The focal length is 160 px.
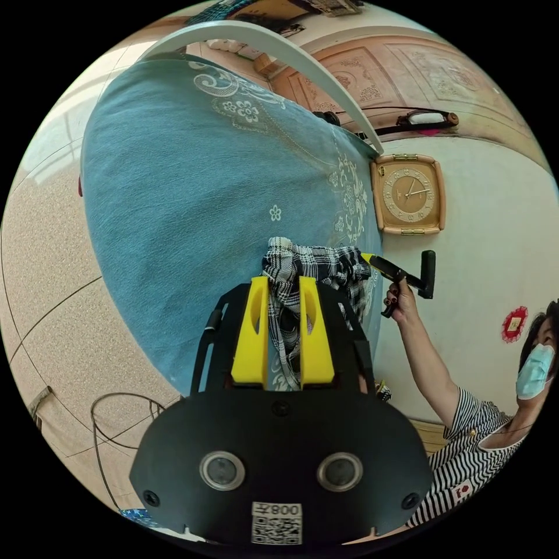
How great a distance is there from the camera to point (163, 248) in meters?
0.13

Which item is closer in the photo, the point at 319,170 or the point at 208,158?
the point at 208,158

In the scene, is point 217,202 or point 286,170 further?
point 286,170

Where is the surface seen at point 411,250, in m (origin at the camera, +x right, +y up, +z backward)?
(0.824, 0.210, -0.828)

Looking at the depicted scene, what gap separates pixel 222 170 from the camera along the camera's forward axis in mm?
162

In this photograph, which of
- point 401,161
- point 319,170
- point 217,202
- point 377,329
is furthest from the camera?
point 377,329

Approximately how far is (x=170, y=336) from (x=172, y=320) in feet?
0.07

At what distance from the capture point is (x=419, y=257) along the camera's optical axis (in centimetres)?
80.3

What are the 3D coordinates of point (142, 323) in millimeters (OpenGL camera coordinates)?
(-144, -41, -131)

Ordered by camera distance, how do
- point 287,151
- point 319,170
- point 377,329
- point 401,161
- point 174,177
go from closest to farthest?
point 174,177
point 287,151
point 319,170
point 401,161
point 377,329

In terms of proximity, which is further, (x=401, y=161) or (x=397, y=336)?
(x=397, y=336)

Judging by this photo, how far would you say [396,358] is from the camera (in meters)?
1.19

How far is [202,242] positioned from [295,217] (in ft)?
0.59

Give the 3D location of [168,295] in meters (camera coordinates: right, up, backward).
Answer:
(-0.116, -0.012, -0.144)

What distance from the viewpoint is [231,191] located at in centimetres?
17.6

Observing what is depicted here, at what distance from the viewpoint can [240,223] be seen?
0.20m

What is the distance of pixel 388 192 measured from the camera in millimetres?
708

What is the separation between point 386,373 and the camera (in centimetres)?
131.4

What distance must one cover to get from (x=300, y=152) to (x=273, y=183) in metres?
0.13

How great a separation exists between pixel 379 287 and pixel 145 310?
112.2 centimetres

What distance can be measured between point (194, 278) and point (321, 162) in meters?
0.38

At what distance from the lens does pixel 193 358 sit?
17.1 centimetres

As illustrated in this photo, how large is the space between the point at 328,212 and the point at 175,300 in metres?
0.38
